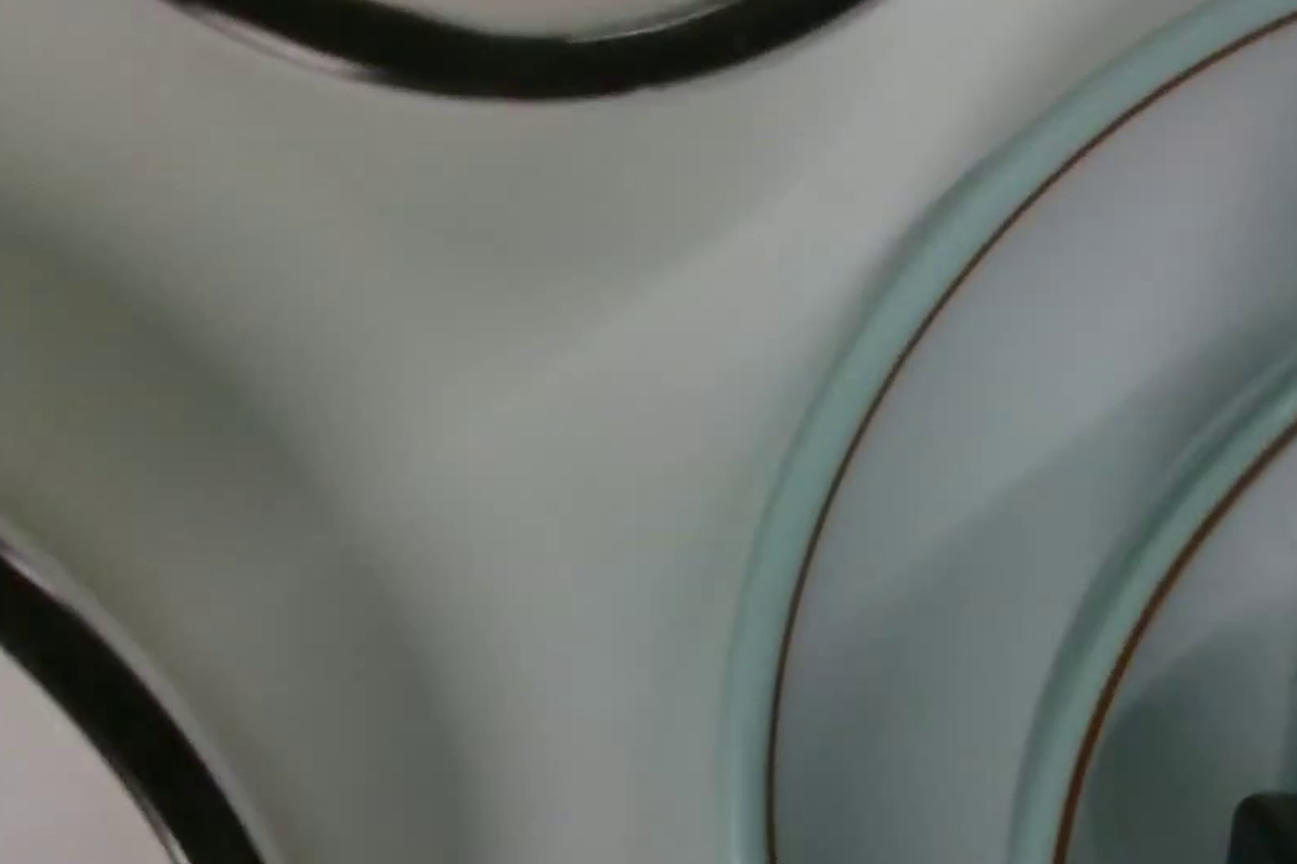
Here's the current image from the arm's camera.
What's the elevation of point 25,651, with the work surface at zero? Roughly 2.7 centimeters
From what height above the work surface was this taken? Roughly 15.8 centimeters
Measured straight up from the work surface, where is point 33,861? Roughly 1.5 centimeters
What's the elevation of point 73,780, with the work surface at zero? Roughly 2.0 centimeters
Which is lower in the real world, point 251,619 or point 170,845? Point 251,619
